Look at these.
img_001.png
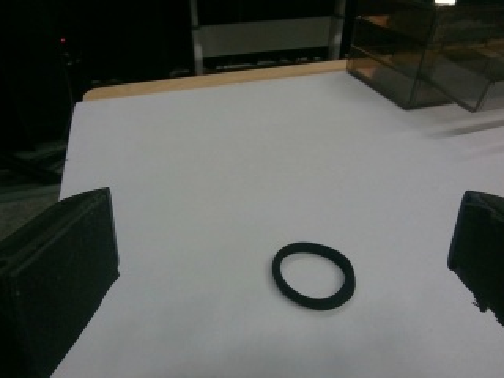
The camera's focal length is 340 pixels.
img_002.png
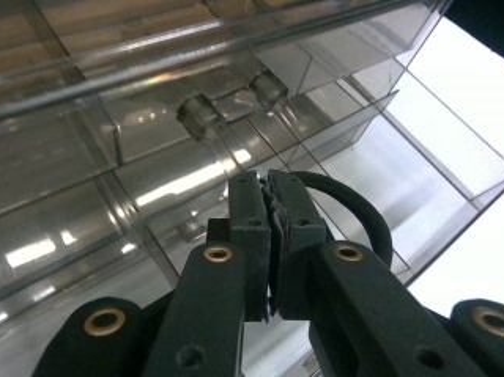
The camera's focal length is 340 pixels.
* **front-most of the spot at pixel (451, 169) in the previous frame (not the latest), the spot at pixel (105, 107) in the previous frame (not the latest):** The spot at pixel (451, 169) in the previous frame (not the latest).
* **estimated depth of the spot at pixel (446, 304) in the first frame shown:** 19.5 cm.
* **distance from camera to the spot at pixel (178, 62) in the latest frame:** 8.4 cm.
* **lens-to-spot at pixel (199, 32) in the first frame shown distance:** 168.4 cm.
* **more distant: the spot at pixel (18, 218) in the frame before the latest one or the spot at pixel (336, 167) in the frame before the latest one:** The spot at pixel (18, 218) in the frame before the latest one.
